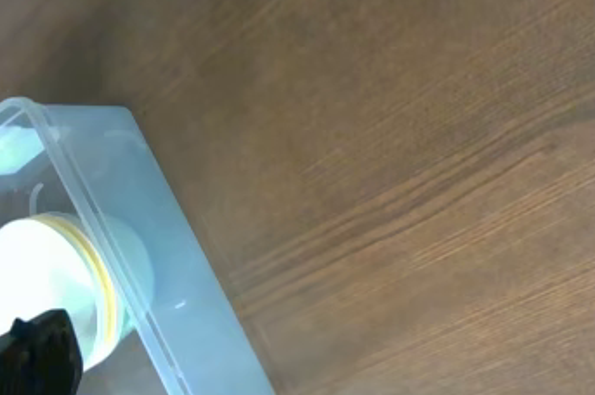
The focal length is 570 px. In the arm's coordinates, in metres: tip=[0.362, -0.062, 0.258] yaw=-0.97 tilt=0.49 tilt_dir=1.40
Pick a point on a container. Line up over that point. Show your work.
Container: pixel (54, 160)
Spot straight below the gripper: (507, 155)
Offset right in the image ≈ -0.265 m
Offset up in the image ≈ -0.006 m
Image right, in the arm's axes = (cos(yaw), sin(yaw)) = (cos(-0.97), sin(-0.97)) = (0.565, -0.825)
Image up, in the arm's axes = (-sin(yaw), cos(yaw)) = (0.825, 0.565)
Move = offset right × image right + offset up × image up = -0.265 × (0.565, -0.825) + (-0.006) × (0.825, 0.565) = (-0.155, 0.215) m
Goal = tip + move = (0.362, -0.062) + (-0.155, 0.215) = (0.207, 0.153) m
Distance to move = √((-0.155)² + 0.215²) = 0.265 m
Lined up before the move (within 0.02 m)? 0.265 ≥ 0.02, so no
